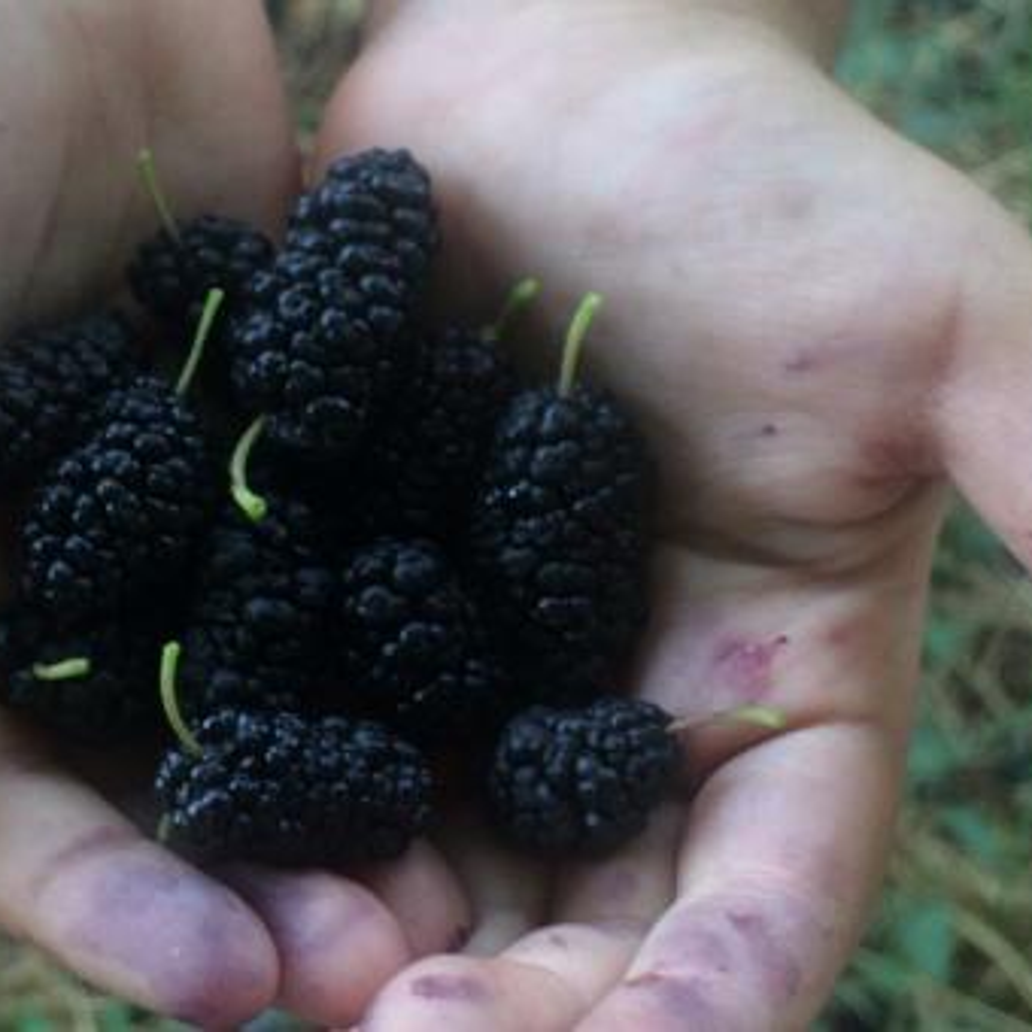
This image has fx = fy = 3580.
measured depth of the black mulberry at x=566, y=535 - 383 millimetres
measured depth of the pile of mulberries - 392 millimetres
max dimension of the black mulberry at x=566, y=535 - 42 millimetres
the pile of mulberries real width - 85 millimetres
